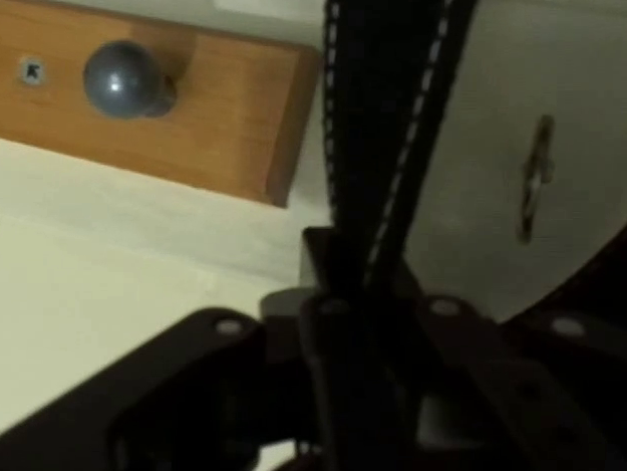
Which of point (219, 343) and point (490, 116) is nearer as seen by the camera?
point (219, 343)

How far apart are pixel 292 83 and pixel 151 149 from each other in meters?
0.043

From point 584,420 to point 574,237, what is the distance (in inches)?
4.27

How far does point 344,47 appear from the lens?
5.25 inches

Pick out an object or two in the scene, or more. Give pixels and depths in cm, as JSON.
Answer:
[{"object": "hook", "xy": [535, 180], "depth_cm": 19.3}]

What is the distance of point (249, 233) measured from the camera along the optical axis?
213 mm

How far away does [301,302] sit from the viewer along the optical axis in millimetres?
140

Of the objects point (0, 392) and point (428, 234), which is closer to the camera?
point (428, 234)

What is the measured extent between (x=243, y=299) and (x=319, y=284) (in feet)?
0.263

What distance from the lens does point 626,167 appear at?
197 millimetres

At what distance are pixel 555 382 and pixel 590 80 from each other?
0.115 m

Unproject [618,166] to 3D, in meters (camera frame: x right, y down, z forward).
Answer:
(0.075, -0.018, 0.197)

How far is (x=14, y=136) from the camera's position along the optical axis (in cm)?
21.0

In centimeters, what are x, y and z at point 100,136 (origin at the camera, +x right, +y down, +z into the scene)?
(-6.1, -2.8, 20.4)

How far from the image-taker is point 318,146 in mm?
205

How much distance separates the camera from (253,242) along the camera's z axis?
214 mm

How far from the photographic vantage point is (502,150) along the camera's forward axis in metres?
0.201
